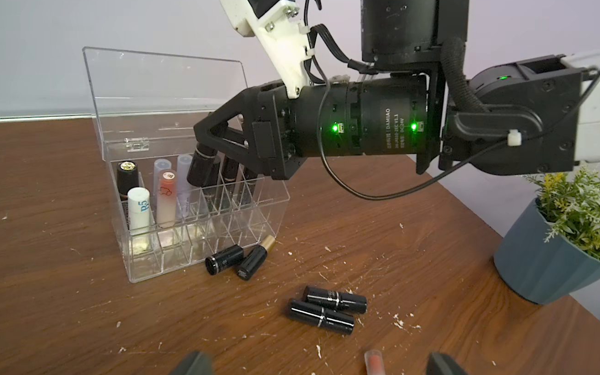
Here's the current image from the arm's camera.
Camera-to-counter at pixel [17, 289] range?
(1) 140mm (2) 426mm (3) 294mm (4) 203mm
(3) 294mm
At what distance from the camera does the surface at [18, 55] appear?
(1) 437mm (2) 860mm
(1) 437mm
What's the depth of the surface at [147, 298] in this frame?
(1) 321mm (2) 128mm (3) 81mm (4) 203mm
(1) 321mm
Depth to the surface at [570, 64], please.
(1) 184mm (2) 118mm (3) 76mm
(1) 184mm
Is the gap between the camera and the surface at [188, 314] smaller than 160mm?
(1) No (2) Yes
(1) No
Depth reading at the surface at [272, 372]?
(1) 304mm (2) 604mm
(1) 304mm
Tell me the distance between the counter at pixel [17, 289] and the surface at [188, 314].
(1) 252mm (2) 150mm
(2) 150mm
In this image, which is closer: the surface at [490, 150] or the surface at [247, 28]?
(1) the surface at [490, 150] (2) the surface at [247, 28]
(1) the surface at [490, 150]
